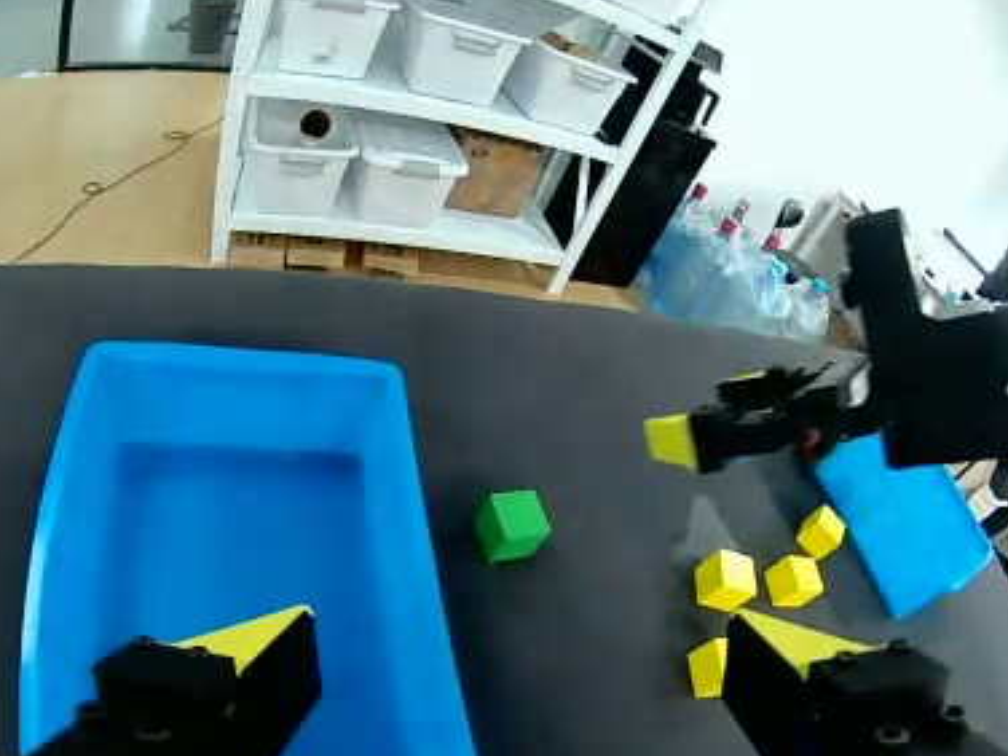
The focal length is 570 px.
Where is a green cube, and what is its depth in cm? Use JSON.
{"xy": [513, 526], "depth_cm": 31.2}
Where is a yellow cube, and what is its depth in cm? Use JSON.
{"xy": [727, 572], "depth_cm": 34.5}
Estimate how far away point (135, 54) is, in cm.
198.3
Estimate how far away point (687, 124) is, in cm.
170.1
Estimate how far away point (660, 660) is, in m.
0.318
